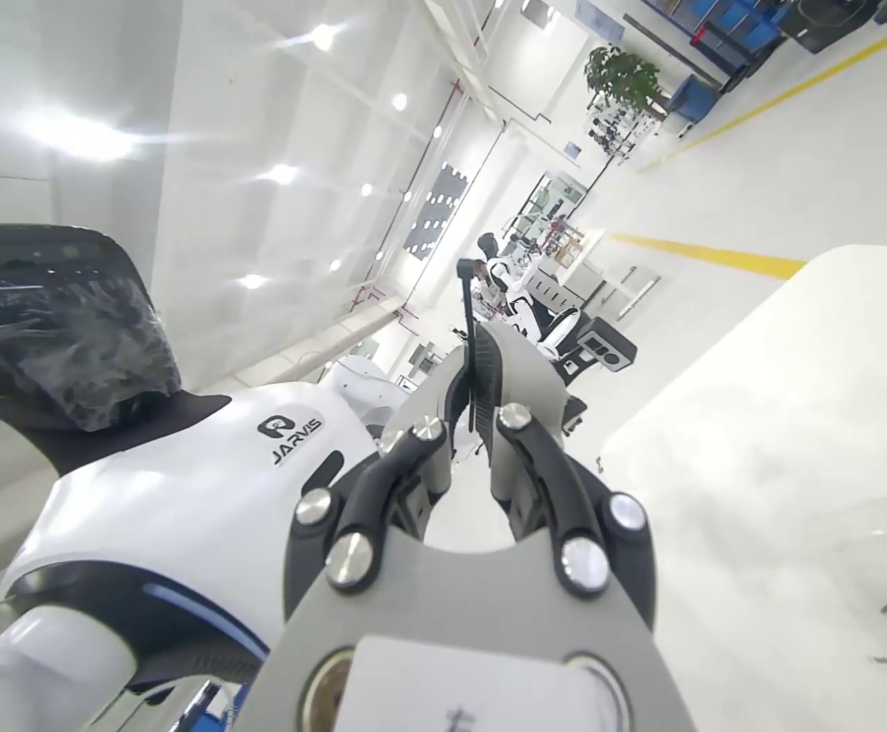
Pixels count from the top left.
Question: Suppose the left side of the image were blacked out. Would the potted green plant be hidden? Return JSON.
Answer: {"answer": "no"}

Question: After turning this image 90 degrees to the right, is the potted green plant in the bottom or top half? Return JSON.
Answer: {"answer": "bottom"}

